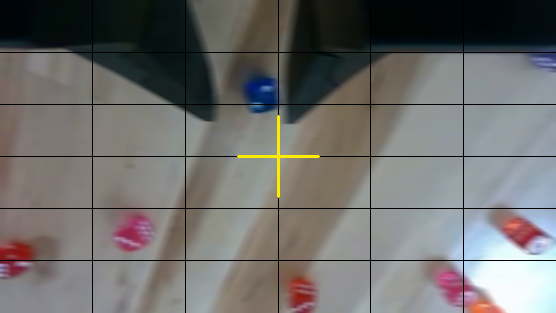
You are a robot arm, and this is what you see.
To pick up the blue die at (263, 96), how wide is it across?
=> 0.6 in
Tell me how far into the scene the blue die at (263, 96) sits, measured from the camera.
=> 4.9 in
